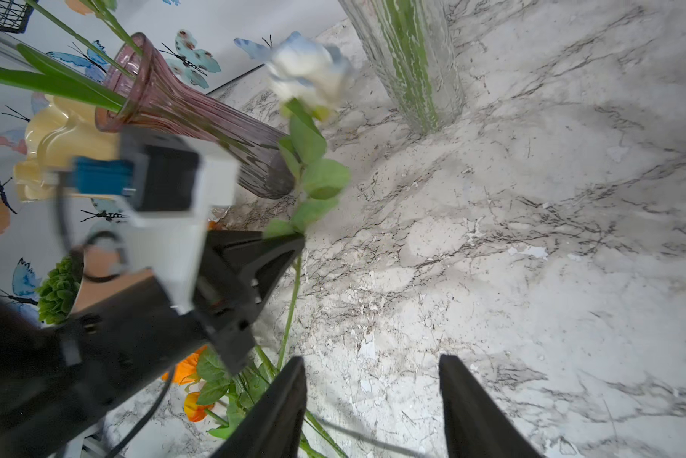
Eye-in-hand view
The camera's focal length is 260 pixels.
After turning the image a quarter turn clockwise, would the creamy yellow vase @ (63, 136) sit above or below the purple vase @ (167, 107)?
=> Above
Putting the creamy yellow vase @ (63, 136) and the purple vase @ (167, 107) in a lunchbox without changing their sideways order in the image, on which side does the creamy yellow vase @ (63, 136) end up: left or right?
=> Left
